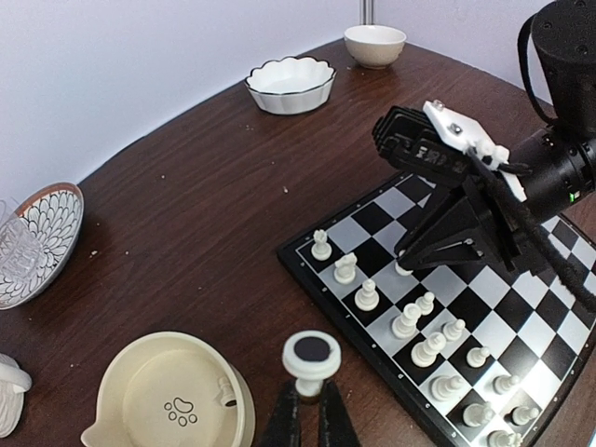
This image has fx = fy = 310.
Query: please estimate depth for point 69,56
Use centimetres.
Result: 31.9 centimetres, roughly.
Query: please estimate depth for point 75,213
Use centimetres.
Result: 35.0 centimetres, roughly.
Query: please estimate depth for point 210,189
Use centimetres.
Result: 36.9 centimetres, roughly.
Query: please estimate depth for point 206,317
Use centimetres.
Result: 27.1 centimetres, roughly.
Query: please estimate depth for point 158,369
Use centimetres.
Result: 23.2 centimetres, roughly.
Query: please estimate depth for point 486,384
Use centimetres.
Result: 19.7 centimetres, roughly.
